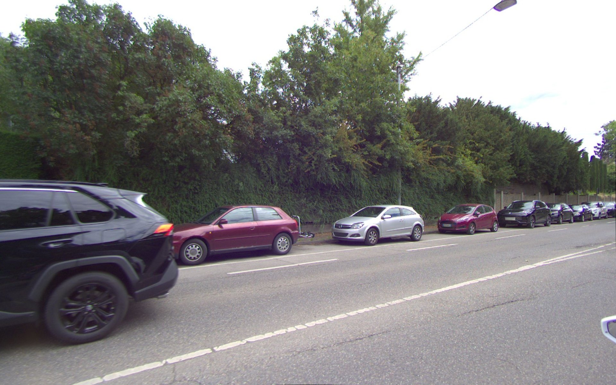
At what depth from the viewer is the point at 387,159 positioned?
16860 mm

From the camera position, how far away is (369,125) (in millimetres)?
16008

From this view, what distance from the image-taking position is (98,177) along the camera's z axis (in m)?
9.38

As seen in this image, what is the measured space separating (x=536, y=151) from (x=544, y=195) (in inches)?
243

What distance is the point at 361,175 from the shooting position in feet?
50.3

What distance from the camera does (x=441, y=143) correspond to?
19542mm

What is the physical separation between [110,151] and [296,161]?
6.46 metres

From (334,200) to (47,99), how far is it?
10.7 m

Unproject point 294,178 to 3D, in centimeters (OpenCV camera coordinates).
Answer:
(-68, -68, 1342)

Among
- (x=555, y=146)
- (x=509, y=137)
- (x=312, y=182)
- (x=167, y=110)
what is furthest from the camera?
(x=555, y=146)

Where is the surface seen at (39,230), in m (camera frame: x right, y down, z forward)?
(-2.91, 0.37, 3.39)

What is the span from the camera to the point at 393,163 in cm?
1649

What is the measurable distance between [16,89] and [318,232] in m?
10.3

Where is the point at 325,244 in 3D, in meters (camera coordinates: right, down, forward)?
(0.51, 1.64, 10.75)

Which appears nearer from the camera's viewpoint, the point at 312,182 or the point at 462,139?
the point at 312,182

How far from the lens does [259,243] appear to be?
28.3ft

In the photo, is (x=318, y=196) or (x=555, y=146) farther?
(x=555, y=146)

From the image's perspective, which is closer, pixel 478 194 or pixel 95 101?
pixel 95 101

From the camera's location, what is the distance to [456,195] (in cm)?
2082

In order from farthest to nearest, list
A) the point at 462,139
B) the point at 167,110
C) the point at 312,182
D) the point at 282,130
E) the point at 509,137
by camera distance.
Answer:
the point at 509,137
the point at 462,139
the point at 312,182
the point at 282,130
the point at 167,110

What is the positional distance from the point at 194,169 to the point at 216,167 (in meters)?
0.83

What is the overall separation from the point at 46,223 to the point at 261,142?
29.1 feet

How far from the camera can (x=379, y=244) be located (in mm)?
10690
